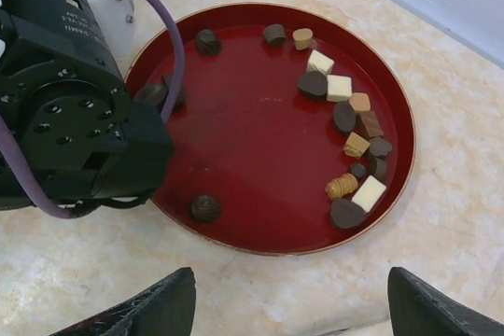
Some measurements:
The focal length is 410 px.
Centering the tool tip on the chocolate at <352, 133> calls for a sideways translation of 2.2 in right.
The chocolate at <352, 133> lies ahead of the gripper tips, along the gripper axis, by 10.3 in.
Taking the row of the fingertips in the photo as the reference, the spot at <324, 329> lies below it.
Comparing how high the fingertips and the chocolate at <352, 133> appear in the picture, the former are lower.
